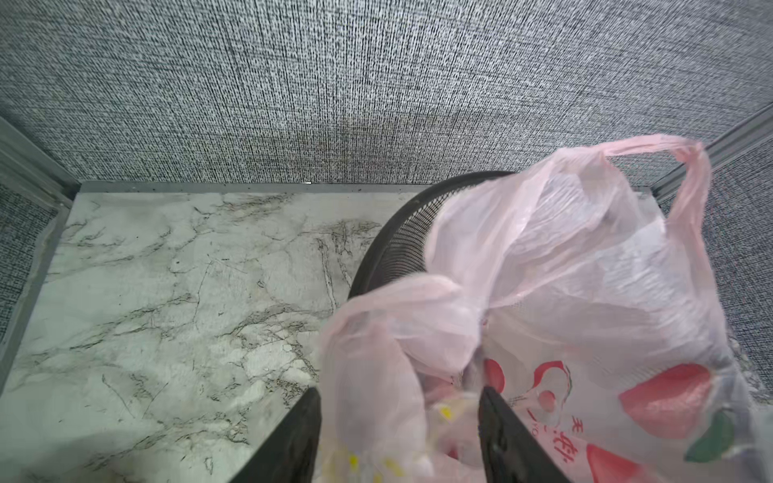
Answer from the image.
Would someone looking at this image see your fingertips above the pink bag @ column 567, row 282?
No.

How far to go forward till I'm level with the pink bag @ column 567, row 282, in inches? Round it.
About 4 inches along the axis.

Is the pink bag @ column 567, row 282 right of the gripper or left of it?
For the pink bag @ column 567, row 282, it's right.

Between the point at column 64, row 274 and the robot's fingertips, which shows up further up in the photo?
The point at column 64, row 274 is further up in the photo.

